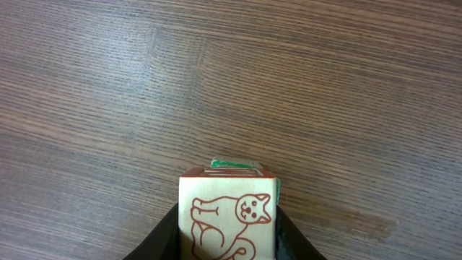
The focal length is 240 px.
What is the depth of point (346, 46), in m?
0.156
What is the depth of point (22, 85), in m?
0.179
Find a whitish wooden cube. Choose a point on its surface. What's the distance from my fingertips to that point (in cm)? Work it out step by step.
Where the fingertips would meet: at (228, 215), depth ~ 9.5 cm
Whitish wooden cube: at (227, 209), depth ~ 7.8 cm
Forward = object depth - fingertip depth = 7.8 - 9.5 = -1.7 cm
Right of the fingertips ~ 0.0 cm
Down from the fingertips ~ -0.8 cm
Total distance = sqrt(forward**2 + right**2 + down**2) = sqrt((-1.7)**2 + 0.0**2 + (-0.8)**2) = 1.9 cm
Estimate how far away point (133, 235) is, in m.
0.176
